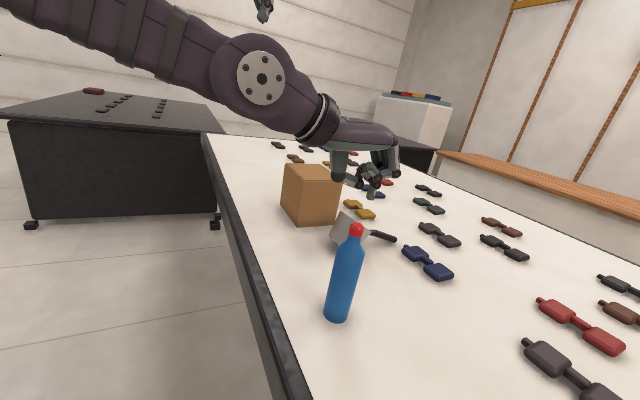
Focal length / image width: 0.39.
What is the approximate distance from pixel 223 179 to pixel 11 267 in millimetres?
1443

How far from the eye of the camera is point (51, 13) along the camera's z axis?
0.22m

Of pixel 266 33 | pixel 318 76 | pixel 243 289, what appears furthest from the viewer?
pixel 318 76

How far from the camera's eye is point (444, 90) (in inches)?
208.76

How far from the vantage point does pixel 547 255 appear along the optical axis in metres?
0.98

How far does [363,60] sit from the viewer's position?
5248 millimetres

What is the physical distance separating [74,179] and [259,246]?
6.203 feet

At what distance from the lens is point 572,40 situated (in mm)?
3410

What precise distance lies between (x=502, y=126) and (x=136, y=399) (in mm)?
5169

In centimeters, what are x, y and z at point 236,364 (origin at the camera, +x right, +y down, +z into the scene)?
(-37.9, 74.7, 119.4)

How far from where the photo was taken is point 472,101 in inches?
188.94

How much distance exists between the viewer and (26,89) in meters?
3.42

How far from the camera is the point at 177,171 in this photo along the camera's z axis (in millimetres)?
2066

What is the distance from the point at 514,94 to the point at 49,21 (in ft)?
16.96

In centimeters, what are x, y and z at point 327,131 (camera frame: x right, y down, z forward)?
(0.9, -7.8, 29.9)

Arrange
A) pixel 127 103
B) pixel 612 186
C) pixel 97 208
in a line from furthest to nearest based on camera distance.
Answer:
pixel 612 186 → pixel 127 103 → pixel 97 208

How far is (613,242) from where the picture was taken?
205.4cm

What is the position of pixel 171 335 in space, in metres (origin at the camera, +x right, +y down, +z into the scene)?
(-0.717, 0.654, 1.269)

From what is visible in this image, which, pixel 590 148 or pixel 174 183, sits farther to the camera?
pixel 590 148

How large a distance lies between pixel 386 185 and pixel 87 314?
165.3cm

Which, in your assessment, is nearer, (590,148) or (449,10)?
(590,148)

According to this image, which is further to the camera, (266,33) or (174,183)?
(266,33)

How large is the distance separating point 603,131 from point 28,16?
186.18 inches
